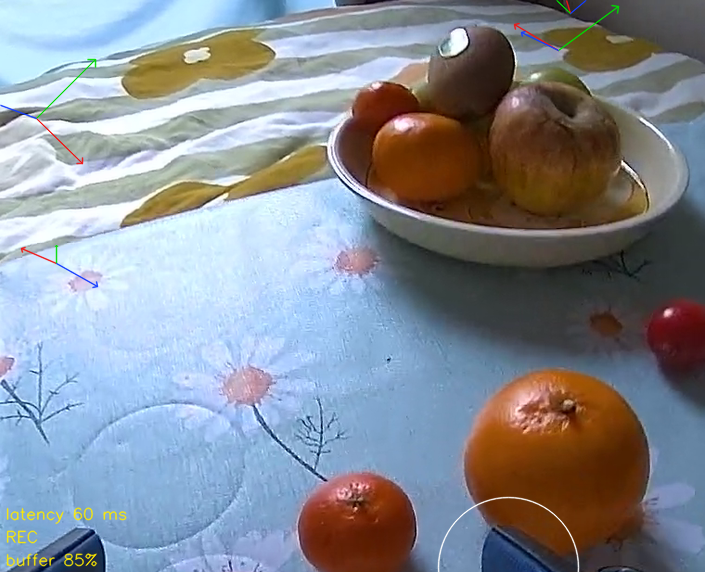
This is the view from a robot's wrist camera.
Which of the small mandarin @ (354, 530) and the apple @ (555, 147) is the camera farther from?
The apple.
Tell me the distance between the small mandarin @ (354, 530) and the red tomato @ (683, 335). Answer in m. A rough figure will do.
Approximately 0.16 meters.
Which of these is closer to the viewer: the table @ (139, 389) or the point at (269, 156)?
The table @ (139, 389).
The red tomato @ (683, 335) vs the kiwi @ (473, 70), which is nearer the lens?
The red tomato.
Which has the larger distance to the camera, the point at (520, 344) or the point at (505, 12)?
The point at (505, 12).
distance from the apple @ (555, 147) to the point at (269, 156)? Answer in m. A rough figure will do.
Approximately 0.58 meters.
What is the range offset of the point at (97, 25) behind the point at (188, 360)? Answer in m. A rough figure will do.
Approximately 1.16 meters.
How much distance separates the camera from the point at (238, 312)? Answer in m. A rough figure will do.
Approximately 0.32 meters.
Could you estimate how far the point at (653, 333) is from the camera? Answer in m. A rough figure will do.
Approximately 0.27 meters.
